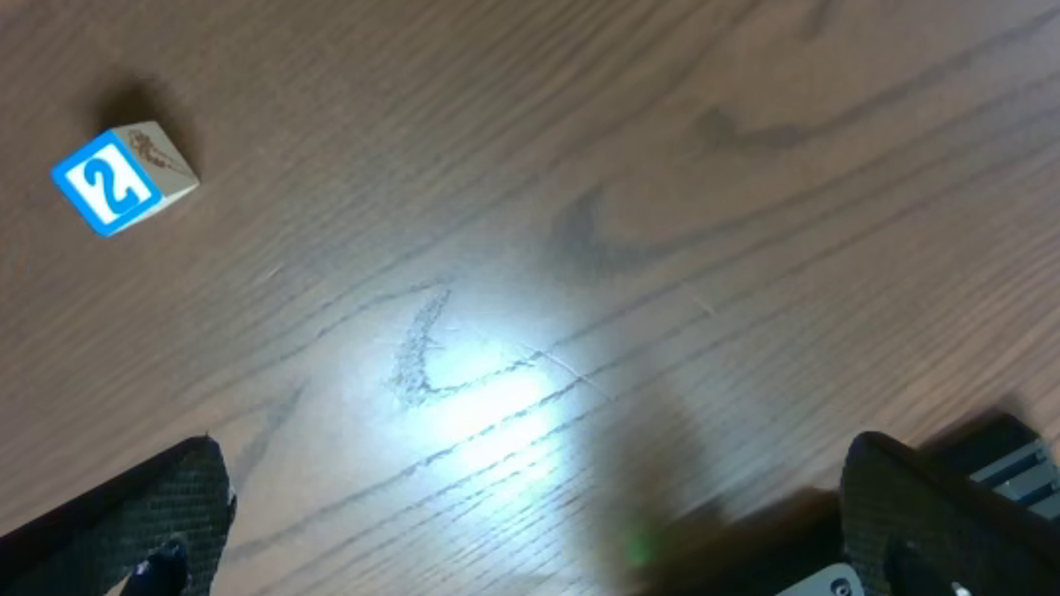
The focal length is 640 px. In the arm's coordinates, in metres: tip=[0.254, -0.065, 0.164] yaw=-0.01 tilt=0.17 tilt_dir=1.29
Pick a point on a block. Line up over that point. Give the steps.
Block: at (124, 177)
Spot straight below the gripper: (507, 225)
Gap right in the image ≈ -0.137 m
Gap up in the image ≈ 0.026 m
Image right, in the arm's axes = (cos(yaw), sin(yaw)) = (cos(-0.01), sin(-0.01)) = (1.000, -0.010)
Image up, in the arm's axes = (-sin(yaw), cos(yaw)) = (0.010, 1.000)
Move = gap right · image right + gap up · image up = -0.137 · (1.000, -0.010) + 0.026 · (0.010, 1.000) = (-0.137, 0.027) m
Target = tip + move = (0.254, -0.065) + (-0.137, 0.027) = (0.117, -0.038) m
Distance to move = √((-0.137)² + 0.027²) = 0.140 m
Lined up before the move (within 0.02 m)? 0.140 ≥ 0.02, so no
